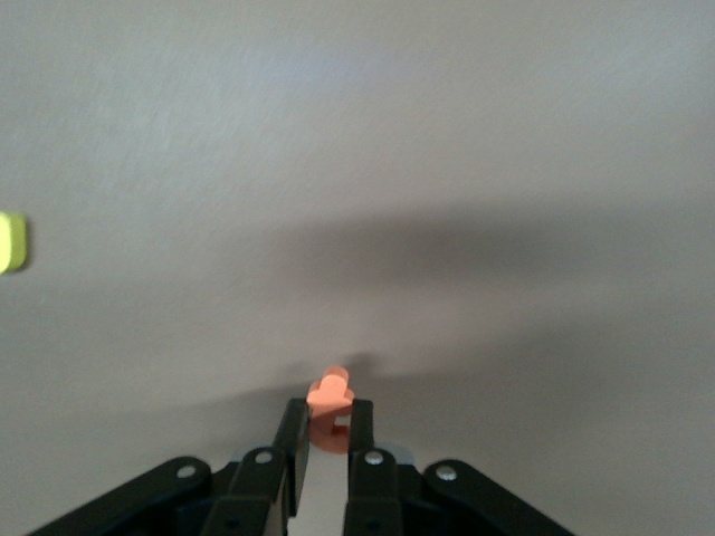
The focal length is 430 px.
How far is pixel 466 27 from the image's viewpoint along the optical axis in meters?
0.157

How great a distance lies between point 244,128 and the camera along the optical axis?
0.163 meters

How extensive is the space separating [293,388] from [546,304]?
0.112 m

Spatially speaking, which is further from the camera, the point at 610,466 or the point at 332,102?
the point at 610,466

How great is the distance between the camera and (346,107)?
16.2cm

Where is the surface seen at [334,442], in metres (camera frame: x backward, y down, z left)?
(-0.155, 0.062, 0.009)

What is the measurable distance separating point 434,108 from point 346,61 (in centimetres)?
3.7

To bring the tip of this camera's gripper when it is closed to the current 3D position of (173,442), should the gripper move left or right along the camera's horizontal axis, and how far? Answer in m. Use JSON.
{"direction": "left", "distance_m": 0.071}

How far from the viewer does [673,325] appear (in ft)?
0.594

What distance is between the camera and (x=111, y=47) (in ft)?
0.515

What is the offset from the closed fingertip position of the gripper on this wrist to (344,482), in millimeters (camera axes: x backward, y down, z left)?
(-30, 36, -4)

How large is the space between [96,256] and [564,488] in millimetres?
227

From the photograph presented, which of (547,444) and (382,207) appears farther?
(547,444)

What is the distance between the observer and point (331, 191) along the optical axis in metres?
0.168

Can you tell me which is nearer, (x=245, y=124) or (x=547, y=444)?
(x=245, y=124)

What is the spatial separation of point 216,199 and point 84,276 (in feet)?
0.208

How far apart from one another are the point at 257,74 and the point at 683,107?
6.38 inches

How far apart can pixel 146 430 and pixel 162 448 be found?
0.011m

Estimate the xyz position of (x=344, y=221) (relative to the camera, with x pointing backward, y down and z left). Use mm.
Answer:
(-170, -19, 6)

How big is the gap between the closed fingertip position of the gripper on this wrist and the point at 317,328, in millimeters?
39

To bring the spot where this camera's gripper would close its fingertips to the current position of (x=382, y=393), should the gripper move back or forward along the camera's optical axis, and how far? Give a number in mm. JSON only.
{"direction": "forward", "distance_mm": 21}

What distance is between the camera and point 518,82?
161 millimetres

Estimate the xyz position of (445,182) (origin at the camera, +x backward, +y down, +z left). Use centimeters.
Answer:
(-16.8, -3.4, -3.3)

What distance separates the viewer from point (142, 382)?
0.183 meters

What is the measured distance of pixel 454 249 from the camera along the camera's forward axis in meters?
0.173
